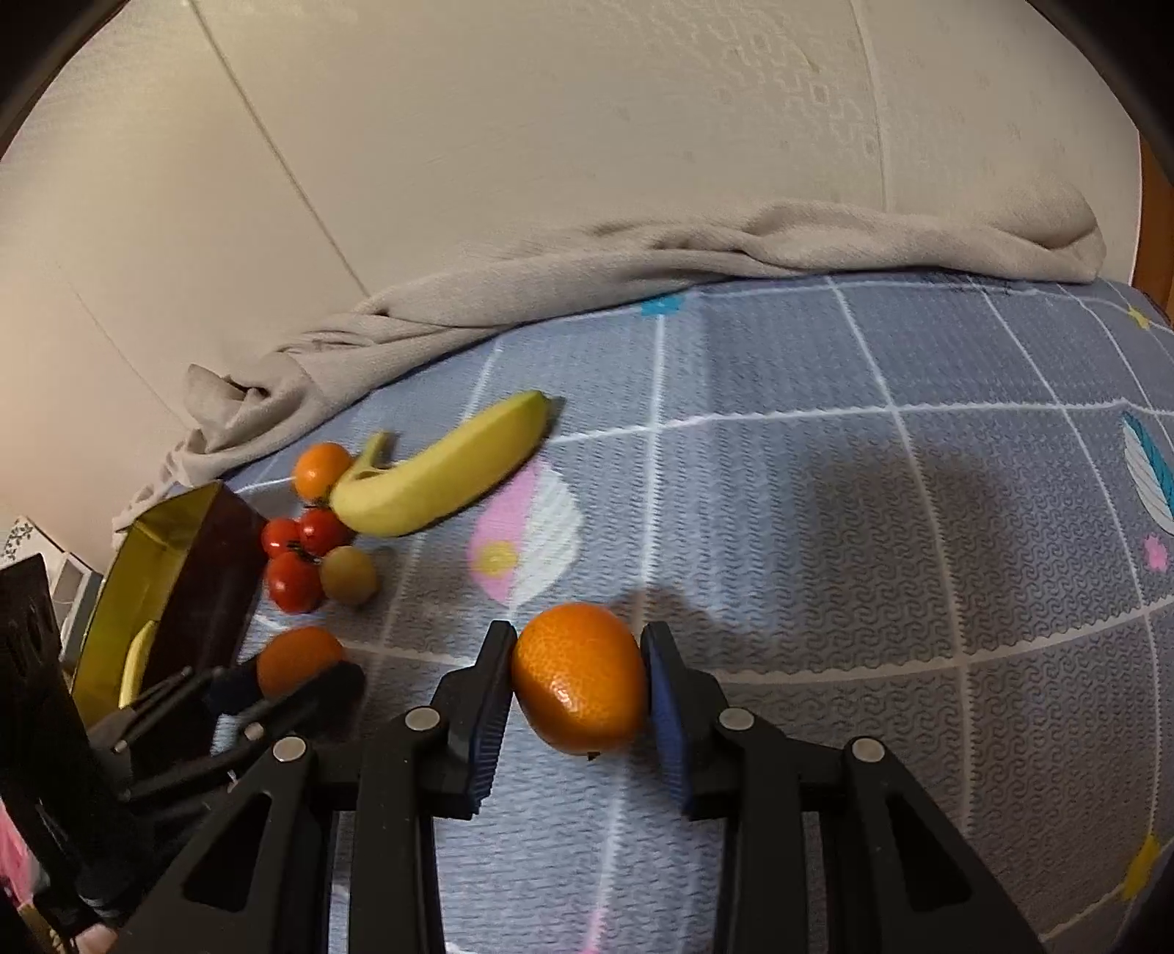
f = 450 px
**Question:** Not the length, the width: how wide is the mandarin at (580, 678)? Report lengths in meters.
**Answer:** Approx. 0.032 meters.

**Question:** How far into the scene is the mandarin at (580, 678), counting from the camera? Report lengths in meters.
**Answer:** Approx. 0.097 meters.

